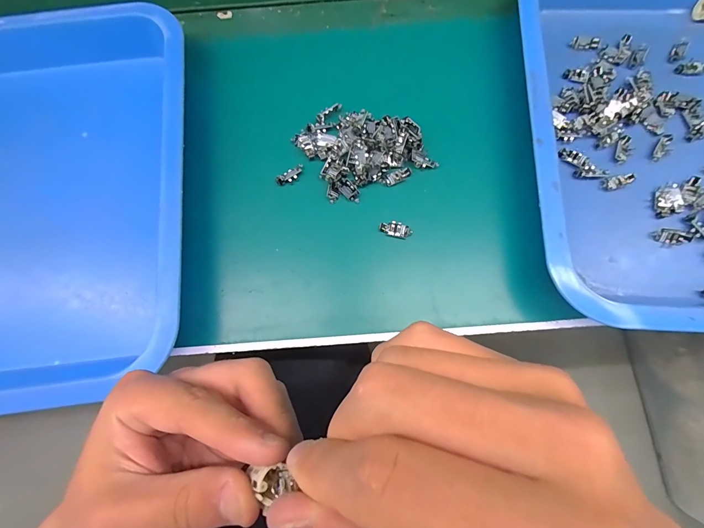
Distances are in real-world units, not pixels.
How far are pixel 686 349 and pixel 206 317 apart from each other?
103.6cm

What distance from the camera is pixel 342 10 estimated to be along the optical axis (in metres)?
0.344

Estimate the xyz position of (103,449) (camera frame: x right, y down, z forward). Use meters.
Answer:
(-0.106, 0.079, 0.141)

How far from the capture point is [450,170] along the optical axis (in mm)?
302

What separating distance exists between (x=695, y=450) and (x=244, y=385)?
1.129 m

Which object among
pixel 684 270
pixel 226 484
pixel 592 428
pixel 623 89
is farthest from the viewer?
pixel 623 89

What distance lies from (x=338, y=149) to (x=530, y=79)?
16.8 cm

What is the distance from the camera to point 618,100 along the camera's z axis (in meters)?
0.291

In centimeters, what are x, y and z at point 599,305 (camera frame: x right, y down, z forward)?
(16.7, 2.8, 22.3)

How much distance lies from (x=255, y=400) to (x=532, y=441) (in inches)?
4.33

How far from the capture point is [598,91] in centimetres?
29.4

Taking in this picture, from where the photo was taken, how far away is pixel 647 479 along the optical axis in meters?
0.880

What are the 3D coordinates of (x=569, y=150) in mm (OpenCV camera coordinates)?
(189, -98, 287)

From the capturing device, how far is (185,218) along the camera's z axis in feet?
0.846

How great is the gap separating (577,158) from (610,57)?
0.116 metres

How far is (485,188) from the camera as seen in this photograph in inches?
11.87

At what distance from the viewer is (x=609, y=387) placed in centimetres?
94.5

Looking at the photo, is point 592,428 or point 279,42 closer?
point 592,428

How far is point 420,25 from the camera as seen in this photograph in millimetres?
350

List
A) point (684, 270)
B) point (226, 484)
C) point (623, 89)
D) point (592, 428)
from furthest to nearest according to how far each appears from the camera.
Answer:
point (623, 89)
point (684, 270)
point (226, 484)
point (592, 428)

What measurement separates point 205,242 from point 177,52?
169 millimetres

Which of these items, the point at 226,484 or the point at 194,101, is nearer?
the point at 226,484

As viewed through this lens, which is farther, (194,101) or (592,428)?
(194,101)
